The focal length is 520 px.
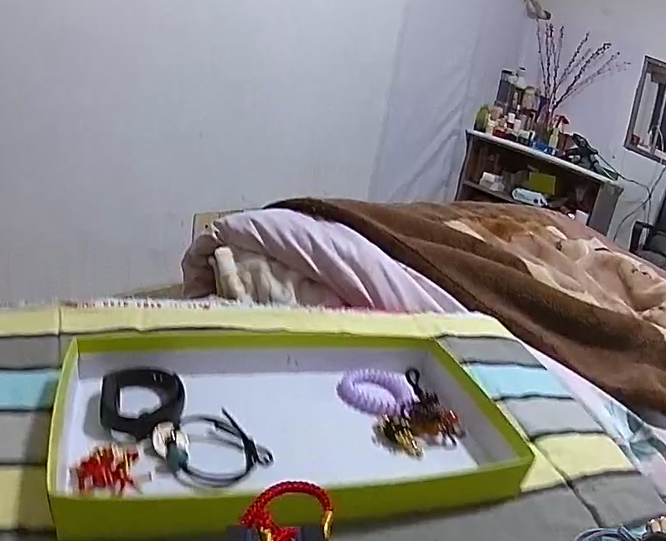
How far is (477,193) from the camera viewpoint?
249.1 centimetres

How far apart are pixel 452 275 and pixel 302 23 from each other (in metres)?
1.126

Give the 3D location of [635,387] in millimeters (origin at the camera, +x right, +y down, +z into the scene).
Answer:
(403, 125, 585)

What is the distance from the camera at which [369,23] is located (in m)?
1.700

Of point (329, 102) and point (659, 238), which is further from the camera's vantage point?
point (659, 238)

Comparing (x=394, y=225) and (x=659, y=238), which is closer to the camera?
(x=394, y=225)

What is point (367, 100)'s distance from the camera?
1.833 meters

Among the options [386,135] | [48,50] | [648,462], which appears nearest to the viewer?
[648,462]

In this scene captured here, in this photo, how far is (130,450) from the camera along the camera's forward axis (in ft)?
0.809

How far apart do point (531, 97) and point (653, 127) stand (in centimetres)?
65.9

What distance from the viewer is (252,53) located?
4.636 feet

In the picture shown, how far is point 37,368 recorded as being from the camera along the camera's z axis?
1.059ft

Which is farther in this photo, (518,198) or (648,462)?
(518,198)

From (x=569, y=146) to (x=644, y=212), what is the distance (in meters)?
0.496

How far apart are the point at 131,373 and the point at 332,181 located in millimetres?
1585

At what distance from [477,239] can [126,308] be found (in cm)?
59.8

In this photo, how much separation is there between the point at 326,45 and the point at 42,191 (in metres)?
0.994

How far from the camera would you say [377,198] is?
6.847ft

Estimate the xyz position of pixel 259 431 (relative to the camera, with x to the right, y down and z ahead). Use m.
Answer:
(-0.046, 0.100, 0.306)

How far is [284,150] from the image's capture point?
1637 mm

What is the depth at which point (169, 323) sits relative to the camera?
1.369 ft

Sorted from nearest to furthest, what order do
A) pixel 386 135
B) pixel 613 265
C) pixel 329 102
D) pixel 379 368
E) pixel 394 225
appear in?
1. pixel 379 368
2. pixel 394 225
3. pixel 613 265
4. pixel 329 102
5. pixel 386 135

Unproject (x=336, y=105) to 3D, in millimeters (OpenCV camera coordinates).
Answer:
(23, -578, 1737)
